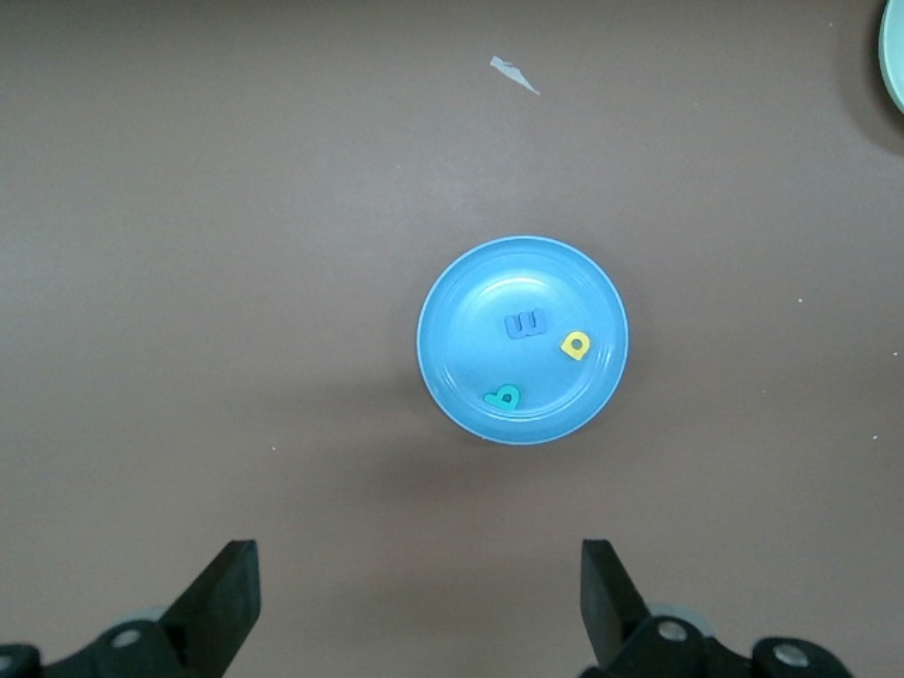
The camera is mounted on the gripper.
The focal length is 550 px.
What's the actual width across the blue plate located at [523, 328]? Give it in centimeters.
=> 19.9
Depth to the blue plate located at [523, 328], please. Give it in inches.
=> 20.8
